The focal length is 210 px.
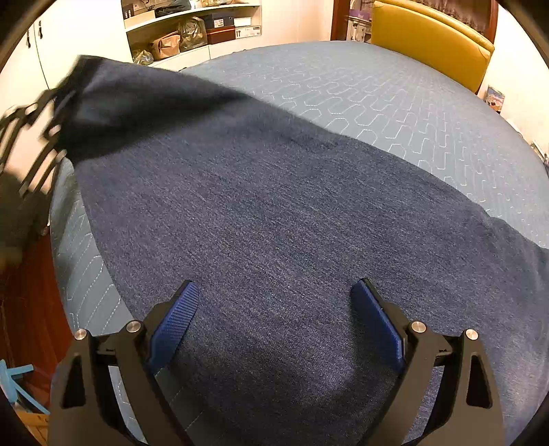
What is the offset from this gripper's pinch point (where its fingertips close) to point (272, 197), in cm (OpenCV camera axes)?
(-0.5, -5.8, 2.6)

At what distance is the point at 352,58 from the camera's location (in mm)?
478

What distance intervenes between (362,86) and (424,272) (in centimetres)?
37.2

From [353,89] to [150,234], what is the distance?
38.0cm

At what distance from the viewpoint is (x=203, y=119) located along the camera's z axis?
0.227 metres

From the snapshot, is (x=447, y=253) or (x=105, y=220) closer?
(x=447, y=253)

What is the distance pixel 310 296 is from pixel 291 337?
0.026m

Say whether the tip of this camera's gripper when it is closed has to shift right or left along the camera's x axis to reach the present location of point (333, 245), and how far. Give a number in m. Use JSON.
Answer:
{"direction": "right", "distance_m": 0.035}

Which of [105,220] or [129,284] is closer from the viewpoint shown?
[129,284]

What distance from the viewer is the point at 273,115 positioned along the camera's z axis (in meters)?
0.228

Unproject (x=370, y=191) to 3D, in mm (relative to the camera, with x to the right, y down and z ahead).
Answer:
(75, -27, 155)

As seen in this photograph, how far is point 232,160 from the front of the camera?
7.09 inches

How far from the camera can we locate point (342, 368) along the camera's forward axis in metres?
0.088

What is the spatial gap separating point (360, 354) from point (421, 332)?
42 millimetres

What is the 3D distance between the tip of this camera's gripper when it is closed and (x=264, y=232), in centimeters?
3.4

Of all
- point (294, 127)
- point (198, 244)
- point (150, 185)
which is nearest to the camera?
point (198, 244)

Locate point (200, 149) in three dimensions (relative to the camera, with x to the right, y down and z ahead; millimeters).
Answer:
(-78, -77, 192)

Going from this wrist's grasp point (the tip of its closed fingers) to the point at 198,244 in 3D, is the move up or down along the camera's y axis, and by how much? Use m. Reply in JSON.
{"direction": "up", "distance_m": 0.023}

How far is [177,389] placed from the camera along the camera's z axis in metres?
0.082

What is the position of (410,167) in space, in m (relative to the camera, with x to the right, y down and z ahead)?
(0.133, -0.058, 0.172)

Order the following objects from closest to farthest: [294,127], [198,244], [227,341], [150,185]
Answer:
[227,341], [198,244], [150,185], [294,127]

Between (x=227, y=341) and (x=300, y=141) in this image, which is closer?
(x=227, y=341)

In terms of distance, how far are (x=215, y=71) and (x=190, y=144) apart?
32.6 cm

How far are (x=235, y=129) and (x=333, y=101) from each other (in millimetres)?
163

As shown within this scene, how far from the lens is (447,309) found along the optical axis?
3.76 inches

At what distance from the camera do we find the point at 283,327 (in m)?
0.104

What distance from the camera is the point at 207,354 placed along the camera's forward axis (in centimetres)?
9.5
